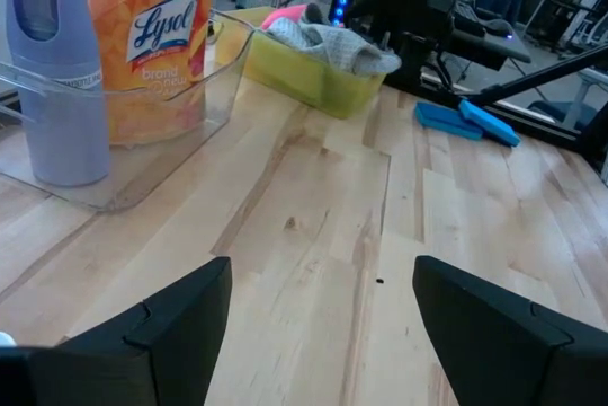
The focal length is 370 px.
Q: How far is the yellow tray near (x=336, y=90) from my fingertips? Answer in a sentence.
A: The yellow tray near (x=336, y=90) lies roughly 43.5 centimeters from the fingertips.
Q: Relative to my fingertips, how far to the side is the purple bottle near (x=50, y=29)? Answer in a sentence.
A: The side-to-side move that centers the gripper on the purple bottle near (x=50, y=29) is 16.0 centimeters left.
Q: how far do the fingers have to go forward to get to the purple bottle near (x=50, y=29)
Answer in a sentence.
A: The forward offset of the purple bottle near (x=50, y=29) from the gripper's fingertips along the approach axis is 14.8 centimeters.
